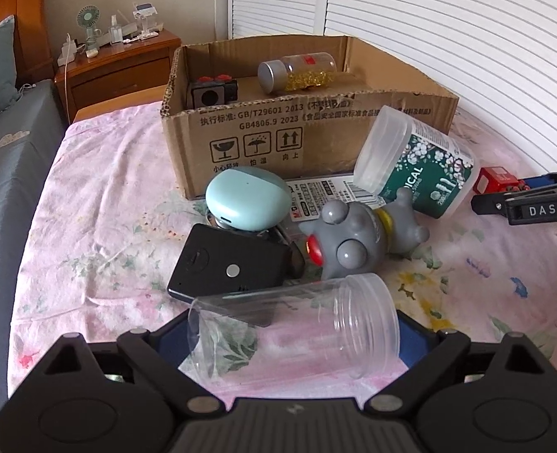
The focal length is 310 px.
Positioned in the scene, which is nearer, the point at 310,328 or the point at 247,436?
the point at 247,436

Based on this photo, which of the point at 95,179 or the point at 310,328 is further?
the point at 95,179

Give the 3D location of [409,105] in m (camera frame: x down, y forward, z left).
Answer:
(-0.101, 0.227, -0.107)

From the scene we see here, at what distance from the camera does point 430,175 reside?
0.662 feet

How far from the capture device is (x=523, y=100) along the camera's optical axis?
0.374 meters

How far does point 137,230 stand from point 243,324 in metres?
0.138

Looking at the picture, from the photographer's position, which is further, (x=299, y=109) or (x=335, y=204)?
(x=299, y=109)

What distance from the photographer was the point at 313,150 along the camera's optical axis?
0.239 metres

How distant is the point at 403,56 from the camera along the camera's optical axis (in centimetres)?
56.9

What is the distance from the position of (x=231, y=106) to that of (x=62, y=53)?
1.199 meters

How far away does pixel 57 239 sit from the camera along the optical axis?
216mm

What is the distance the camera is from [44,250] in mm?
208

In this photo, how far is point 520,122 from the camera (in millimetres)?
398

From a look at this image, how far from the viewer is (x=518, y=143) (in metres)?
0.417

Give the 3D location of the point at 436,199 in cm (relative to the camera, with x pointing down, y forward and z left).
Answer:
(-2.2, 21.2, -11.9)

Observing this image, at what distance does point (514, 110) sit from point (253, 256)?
52.9 cm

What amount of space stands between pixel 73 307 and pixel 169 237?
89 mm
